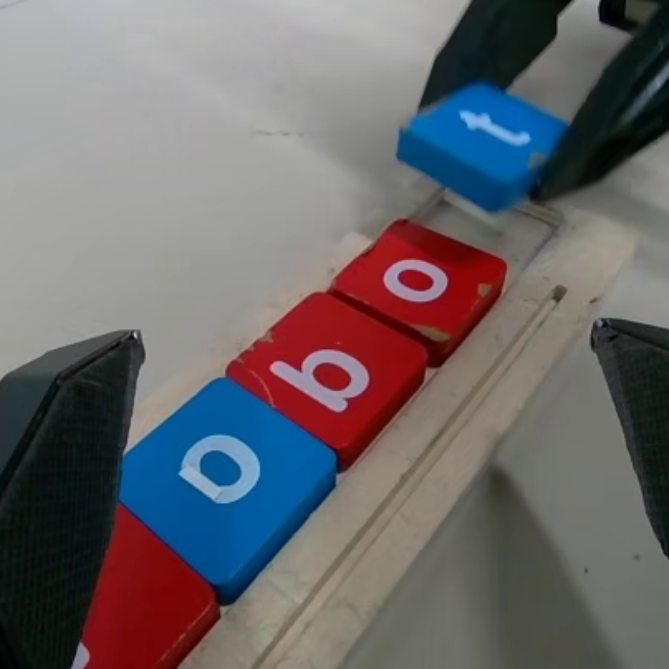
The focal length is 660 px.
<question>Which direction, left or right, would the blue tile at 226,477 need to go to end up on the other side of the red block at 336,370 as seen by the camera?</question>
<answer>Right.</answer>
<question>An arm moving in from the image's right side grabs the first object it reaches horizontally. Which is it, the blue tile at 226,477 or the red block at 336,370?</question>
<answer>The red block.</answer>
